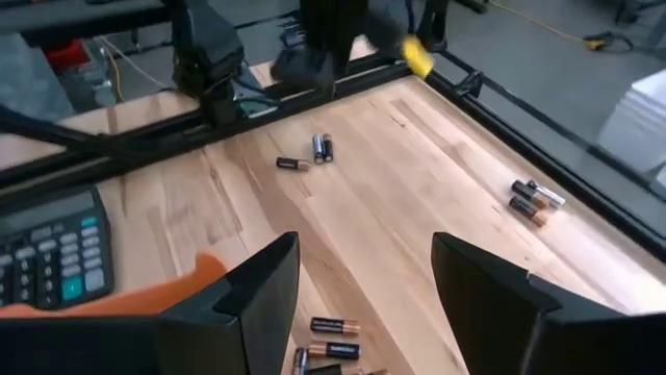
remaining stroke from the jaw tips to the copper-topped battery seen at column 523, row 191:
12.6 inches
the black-and-copper battery seen at column 343, row 350 relative offset (hand frame):
0.3 inches to the left, 8.1 inches down, 6.0 inches forward
fingertip-to-copper-topped battery seen at column 523, row 191 lateral offset:
9.2 inches to the right
